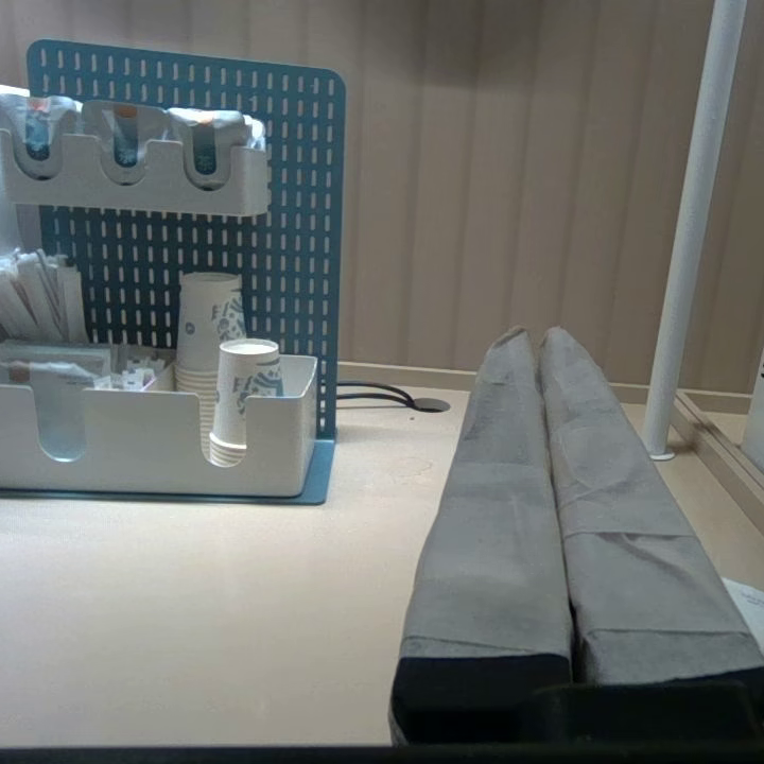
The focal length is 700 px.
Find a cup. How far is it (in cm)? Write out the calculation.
Location: (250, 364)
Edges: (217, 390), (279, 395)
Apparent size = √((279 − 217)² + (395 − 390)²) = 62 px
True size ≈ 5.4 cm
Depth = focal length × true size ÷ apparent size = 700 × 5.4 ÷ 62 = 61.0 cm
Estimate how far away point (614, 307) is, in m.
1.01
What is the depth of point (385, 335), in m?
1.02
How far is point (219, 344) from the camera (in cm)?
66.4
